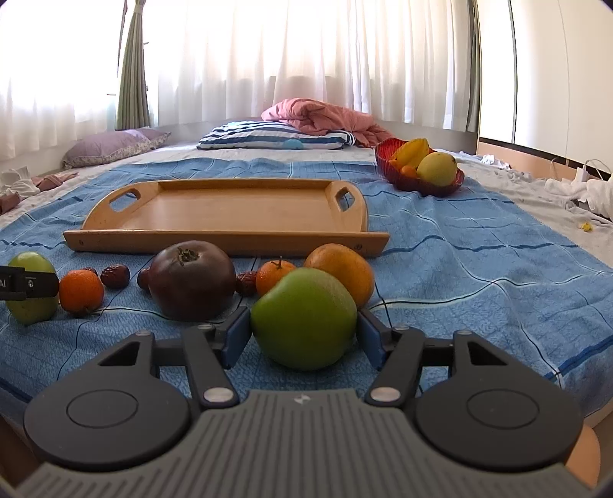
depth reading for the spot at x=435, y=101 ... 1.60 m.
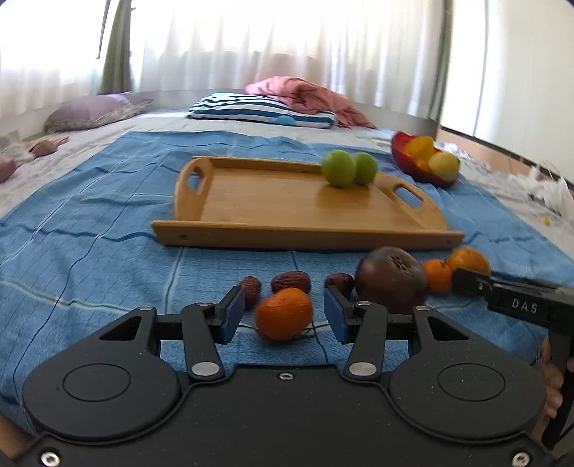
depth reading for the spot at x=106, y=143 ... 0.64 m.
